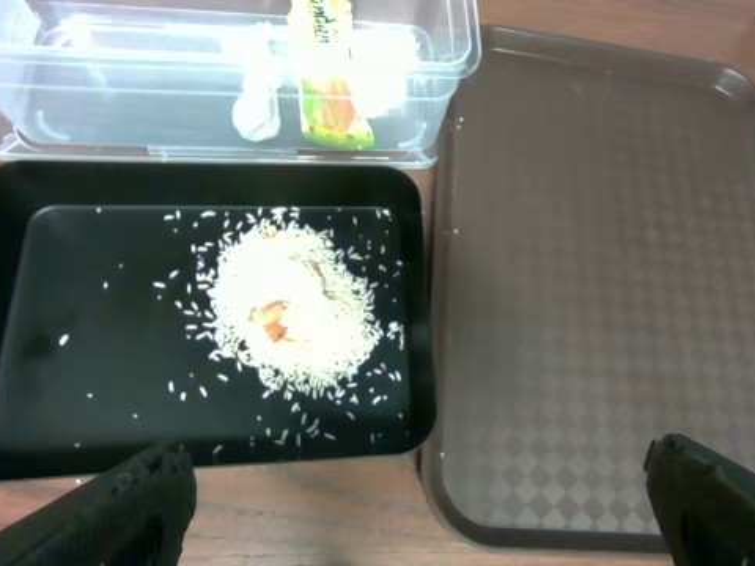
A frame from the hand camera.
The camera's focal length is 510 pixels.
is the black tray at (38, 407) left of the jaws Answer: Yes.
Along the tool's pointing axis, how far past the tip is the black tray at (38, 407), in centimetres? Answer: ~16.3 centimetres.
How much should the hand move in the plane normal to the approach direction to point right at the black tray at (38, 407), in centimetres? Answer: Left by 22.3 centimetres / down by 12.4 centimetres.
